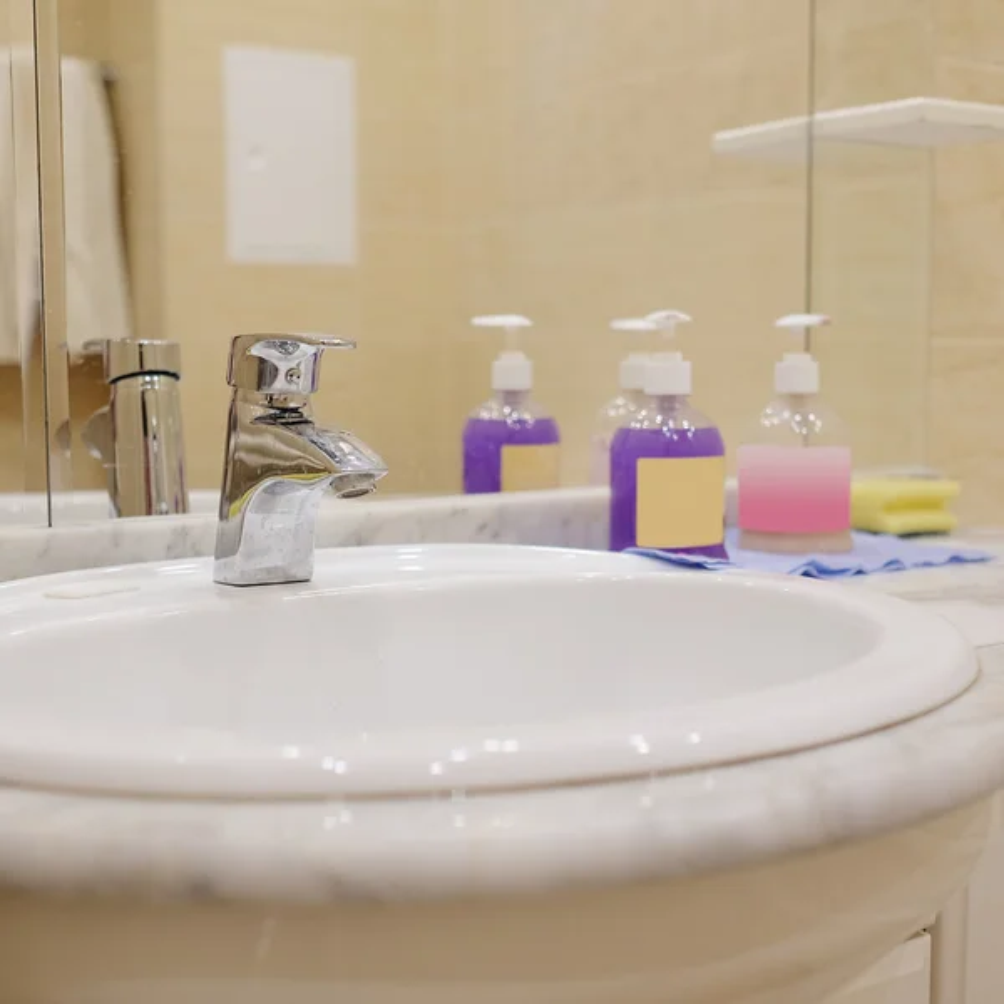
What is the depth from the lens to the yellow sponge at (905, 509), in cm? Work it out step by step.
Opposite edges: (851, 489), (959, 492)
Physical span parallel to the image plane: about 9.2 cm
Span in pixels = sqrt((959 - 851)^2 + (492 - 489)^2) = 108 px
Focal length: about 1410 px
Depth = focal length * physical span / span in pixels = 1410 * 9.2 / 108 = 120.1 cm
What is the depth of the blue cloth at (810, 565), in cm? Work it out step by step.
Opposite edges: (628, 549), (988, 561)
Physical span parallel to the image plane: about 25.9 cm
Span in pixels = sqrt((988 - 628)^2 + (561 - 549)^2) = 360 px
Depth = focal length * physical span / span in pixels = 1410 * 25.9 / 360 = 101.4 cm
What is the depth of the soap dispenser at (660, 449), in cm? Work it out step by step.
Opposite edges: (668, 310), (666, 552)
Physical span parallel to the image plane: about 16.9 cm
Span in pixels = sqrt((668 - 666)^2 + (552 - 310)^2) = 242 px
Depth = focal length * physical span / span in pixels = 1410 * 16.9 / 242 = 98.5 cm
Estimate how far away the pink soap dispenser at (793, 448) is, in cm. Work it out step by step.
Opposite edges: (795, 314), (793, 553)
Physical span parallel to the image plane: about 18.4 cm
Span in pixels = sqrt((795 - 793)^2 + (553 - 314)^2) = 239 px
Depth = focal length * physical span / span in pixels = 1410 * 18.4 / 239 = 108.6 cm
